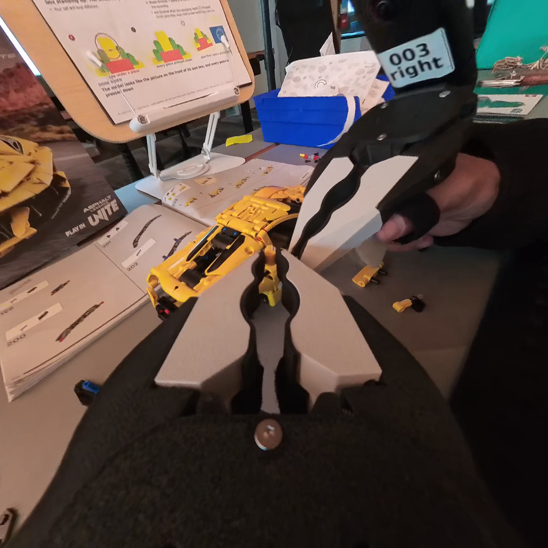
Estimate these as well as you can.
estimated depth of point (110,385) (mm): 63
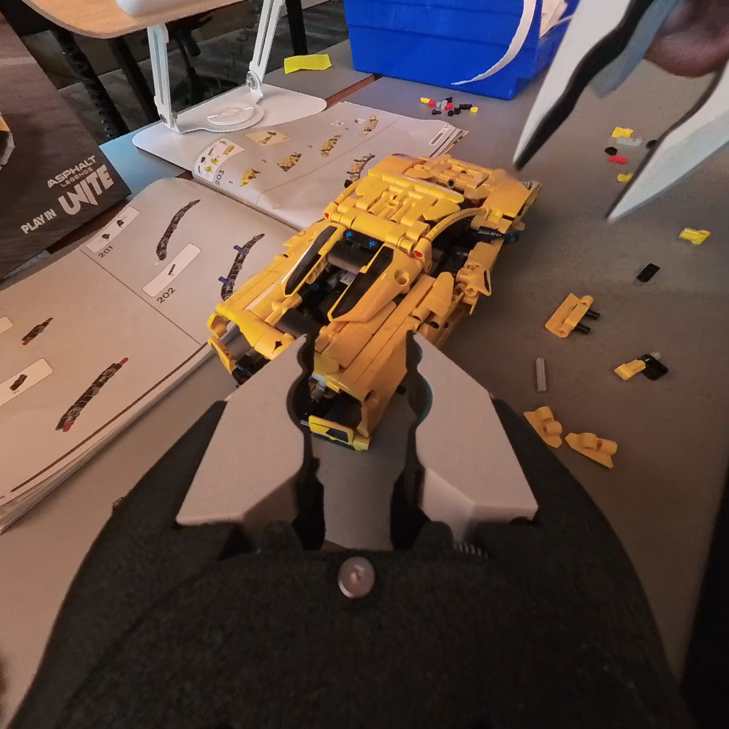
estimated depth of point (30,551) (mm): 155
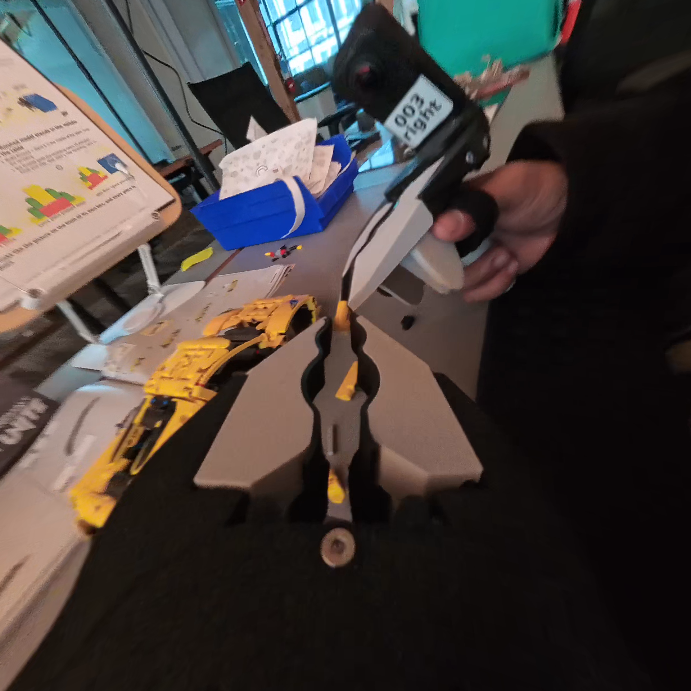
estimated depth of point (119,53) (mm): 3277
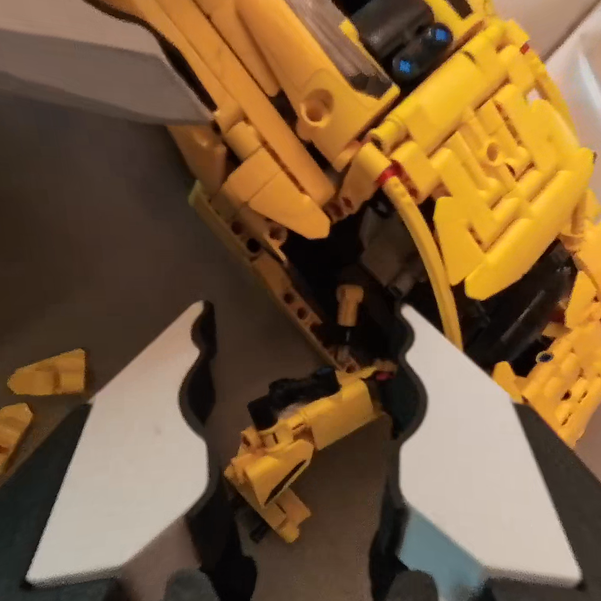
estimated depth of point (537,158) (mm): 137
